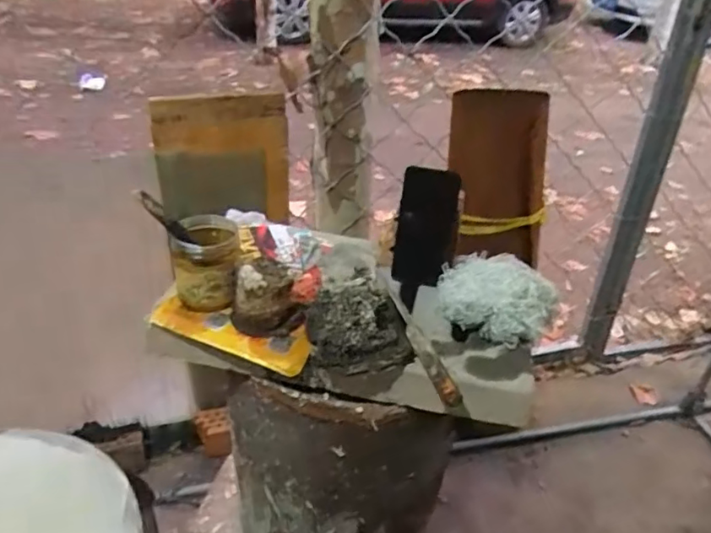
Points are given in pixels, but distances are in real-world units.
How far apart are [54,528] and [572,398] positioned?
1628 millimetres

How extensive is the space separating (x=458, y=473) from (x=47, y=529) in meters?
1.196

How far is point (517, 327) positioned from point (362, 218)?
91.6cm

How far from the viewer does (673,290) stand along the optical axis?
2481mm

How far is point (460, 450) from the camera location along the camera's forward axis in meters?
1.646

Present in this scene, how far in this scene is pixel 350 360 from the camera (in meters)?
0.648

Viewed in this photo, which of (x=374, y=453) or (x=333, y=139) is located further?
(x=333, y=139)

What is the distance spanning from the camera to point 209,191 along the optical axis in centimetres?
144.3

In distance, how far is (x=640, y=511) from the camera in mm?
1539

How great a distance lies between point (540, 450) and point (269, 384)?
122.7 centimetres

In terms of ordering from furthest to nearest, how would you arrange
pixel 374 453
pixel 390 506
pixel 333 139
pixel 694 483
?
pixel 694 483
pixel 333 139
pixel 390 506
pixel 374 453

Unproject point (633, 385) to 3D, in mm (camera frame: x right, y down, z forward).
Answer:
(933, 400, 1894)

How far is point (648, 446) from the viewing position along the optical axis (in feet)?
5.549

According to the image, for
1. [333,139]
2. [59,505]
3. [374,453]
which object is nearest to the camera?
[59,505]

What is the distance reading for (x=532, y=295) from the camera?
2.356 feet

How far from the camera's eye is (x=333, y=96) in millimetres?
1377

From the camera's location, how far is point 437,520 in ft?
4.866

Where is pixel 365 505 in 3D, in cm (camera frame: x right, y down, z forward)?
(1.4, 33.4, 78.8)

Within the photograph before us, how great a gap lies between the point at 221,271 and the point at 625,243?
1.558m

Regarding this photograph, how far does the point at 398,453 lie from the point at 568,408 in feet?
4.205

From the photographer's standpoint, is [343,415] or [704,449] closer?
[343,415]

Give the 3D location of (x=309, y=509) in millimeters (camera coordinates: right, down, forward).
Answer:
(-67, 352, 817)

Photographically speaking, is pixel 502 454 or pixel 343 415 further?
pixel 502 454
